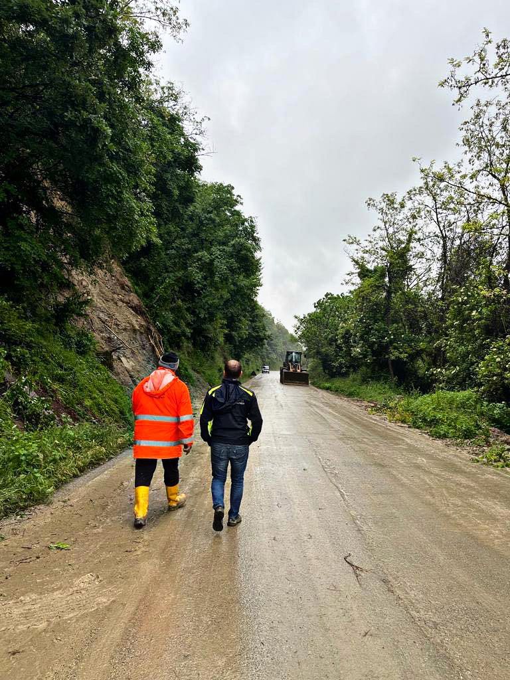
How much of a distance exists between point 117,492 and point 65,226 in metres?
6.49

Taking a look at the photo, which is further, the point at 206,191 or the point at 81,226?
the point at 206,191

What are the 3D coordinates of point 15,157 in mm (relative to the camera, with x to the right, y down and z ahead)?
(-4810, -3676, 7777)

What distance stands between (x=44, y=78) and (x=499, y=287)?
40.6 feet

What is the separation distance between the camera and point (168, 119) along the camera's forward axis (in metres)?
16.6

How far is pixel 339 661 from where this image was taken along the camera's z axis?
229 centimetres

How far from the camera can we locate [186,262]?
19234mm

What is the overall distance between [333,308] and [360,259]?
18.1 m

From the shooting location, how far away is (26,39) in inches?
258

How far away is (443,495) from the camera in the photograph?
548 cm

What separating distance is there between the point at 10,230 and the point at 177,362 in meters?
5.20

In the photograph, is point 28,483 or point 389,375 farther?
point 389,375

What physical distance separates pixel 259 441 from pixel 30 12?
8.66 meters

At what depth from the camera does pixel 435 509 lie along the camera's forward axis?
4.91 metres

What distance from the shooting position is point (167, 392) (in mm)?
4496

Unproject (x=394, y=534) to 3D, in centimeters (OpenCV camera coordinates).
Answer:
(147, 206, 409)

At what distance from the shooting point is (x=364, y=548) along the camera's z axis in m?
3.78

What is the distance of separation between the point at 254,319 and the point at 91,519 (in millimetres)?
37485

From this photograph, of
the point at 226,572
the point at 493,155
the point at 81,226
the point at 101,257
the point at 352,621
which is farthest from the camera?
the point at 493,155

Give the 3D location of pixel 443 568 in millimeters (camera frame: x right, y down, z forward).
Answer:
(1680, 2028, 3441)

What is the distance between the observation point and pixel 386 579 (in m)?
3.23

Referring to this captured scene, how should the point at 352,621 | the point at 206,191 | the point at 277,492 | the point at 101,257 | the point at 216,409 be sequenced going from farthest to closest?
the point at 206,191
the point at 101,257
the point at 277,492
the point at 216,409
the point at 352,621

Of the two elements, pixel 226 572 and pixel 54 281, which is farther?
pixel 54 281
